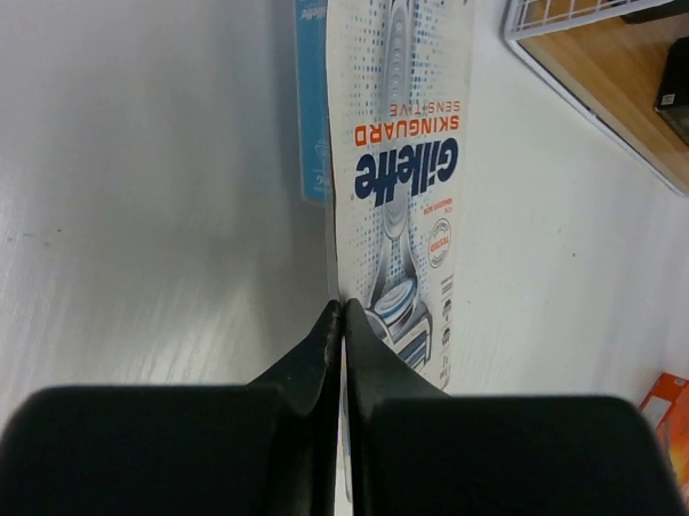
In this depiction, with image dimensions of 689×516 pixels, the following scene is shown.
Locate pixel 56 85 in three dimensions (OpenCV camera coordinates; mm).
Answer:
(-84, -50, 128)

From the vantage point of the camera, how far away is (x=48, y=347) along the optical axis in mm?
138

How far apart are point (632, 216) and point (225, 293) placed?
13.68 inches

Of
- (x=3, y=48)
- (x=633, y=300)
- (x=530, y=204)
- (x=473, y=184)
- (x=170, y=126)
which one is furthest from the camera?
(x=633, y=300)

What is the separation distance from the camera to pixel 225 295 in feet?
0.556

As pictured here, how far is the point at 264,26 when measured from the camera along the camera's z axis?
0.529 ft

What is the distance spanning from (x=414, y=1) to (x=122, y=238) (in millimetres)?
130

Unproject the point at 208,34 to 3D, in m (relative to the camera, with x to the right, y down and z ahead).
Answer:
(-0.046, -0.076, 0.150)

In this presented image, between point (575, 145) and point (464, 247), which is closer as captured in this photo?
point (464, 247)

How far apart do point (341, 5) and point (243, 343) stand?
0.125m

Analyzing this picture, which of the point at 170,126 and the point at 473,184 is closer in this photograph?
the point at 170,126

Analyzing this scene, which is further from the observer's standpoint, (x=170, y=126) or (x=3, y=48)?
(x=170, y=126)

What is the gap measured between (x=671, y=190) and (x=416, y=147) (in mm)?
356

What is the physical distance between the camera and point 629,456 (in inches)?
1.22

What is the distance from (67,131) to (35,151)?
10 millimetres

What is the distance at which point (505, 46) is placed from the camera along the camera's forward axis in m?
0.240

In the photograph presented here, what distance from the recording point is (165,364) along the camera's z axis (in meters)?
0.160

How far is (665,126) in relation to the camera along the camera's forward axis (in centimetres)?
34.3

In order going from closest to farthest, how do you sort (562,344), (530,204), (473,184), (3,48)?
(3,48)
(473,184)
(530,204)
(562,344)

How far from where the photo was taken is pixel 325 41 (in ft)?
0.430

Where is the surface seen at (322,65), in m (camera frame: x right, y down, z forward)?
(-0.007, -0.058, 0.134)

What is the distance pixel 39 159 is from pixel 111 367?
7.0 centimetres

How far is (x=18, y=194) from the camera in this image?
0.418ft
